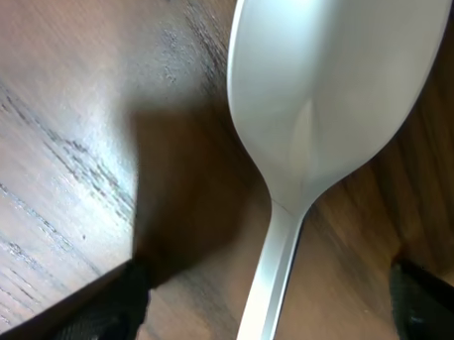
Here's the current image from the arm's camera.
Question: How far must the arm move sideways so the gripper is aligned with the white spoon near 335,42, in centimetres?
Answer: Right by 1.5 centimeters

